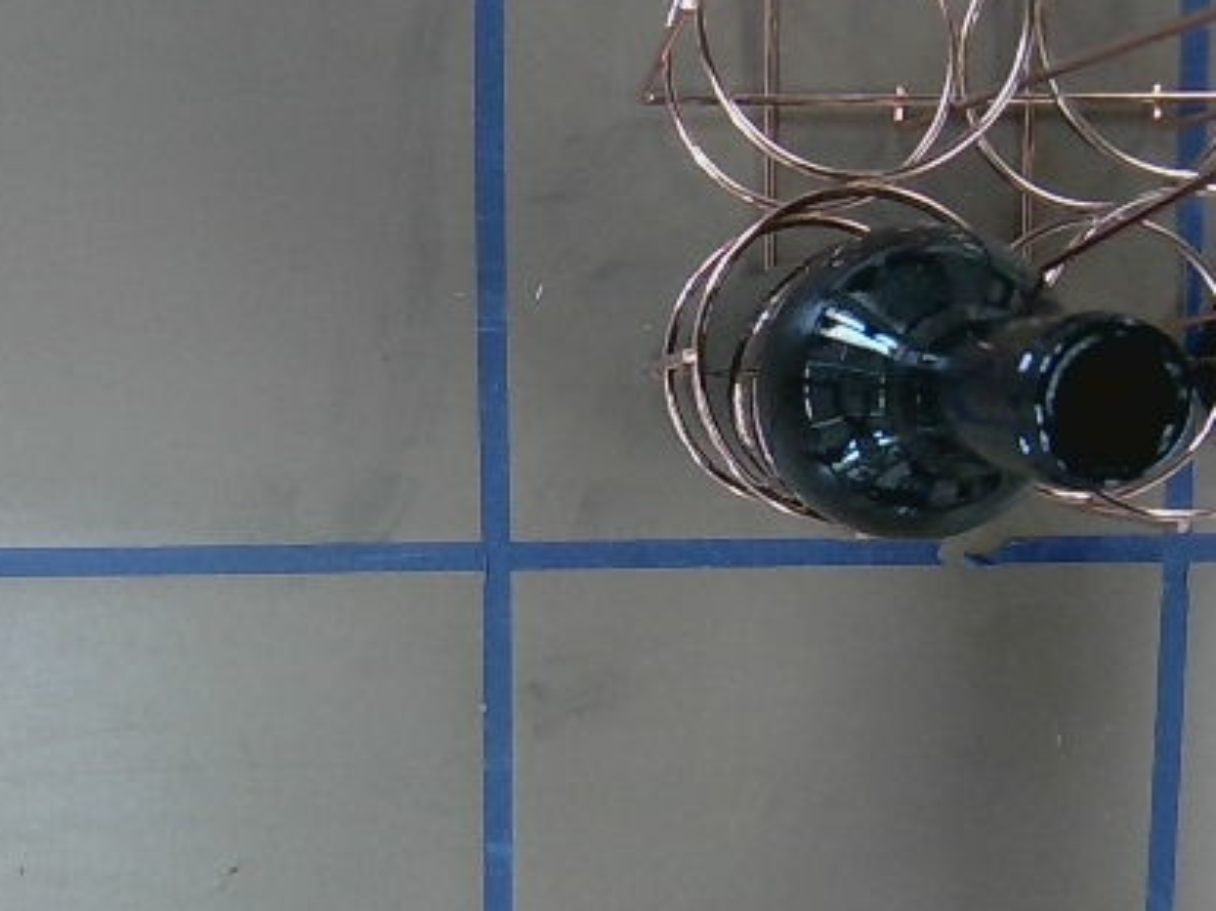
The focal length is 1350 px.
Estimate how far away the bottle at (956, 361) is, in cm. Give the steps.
Actual size ≈ 6.6 cm
Edges: (919, 226), (998, 511)
Size in pixels = √((998 − 919)² + (511 − 226)²) = 296 px
Distance = focal length × actual size / size in pixels = 1350 × 6.6 / 296 = 30.1 cm
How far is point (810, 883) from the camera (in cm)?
48.1
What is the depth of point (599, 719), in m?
0.473
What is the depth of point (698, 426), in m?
0.460
